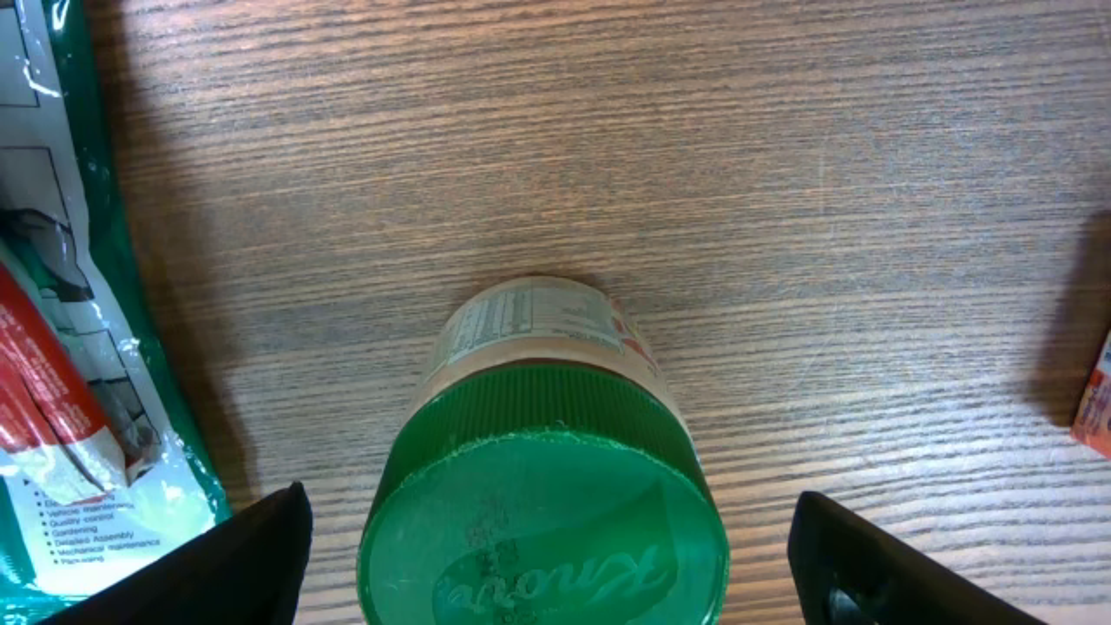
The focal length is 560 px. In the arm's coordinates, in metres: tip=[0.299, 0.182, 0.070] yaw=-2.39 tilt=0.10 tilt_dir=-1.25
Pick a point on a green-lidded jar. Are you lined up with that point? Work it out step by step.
Green-lidded jar: pixel (542, 504)
Spot straight below the gripper: (548, 518)
Gap right in the image ~ -0.001 m
Gap up in the image ~ 0.005 m
Image right, in the arm's axes = (cos(yaw), sin(yaw)) = (cos(-2.39), sin(-2.39)) = (-0.731, -0.683)
Image up, in the arm's axes = (-sin(yaw), cos(yaw)) = (0.683, -0.731)
Move = gap right * image right + gap up * image up = -0.001 * (-0.731, -0.683) + 0.005 * (0.683, -0.731) = (0.004, -0.003) m
Target = tip + move = (0.299, 0.182) + (0.004, -0.003) = (0.303, 0.179) m
Length of the move = sqrt(0.004**2 + (-0.003)**2) = 0.005 m
Lined up (within 0.02 m)? 0.005 < 0.02, so yes
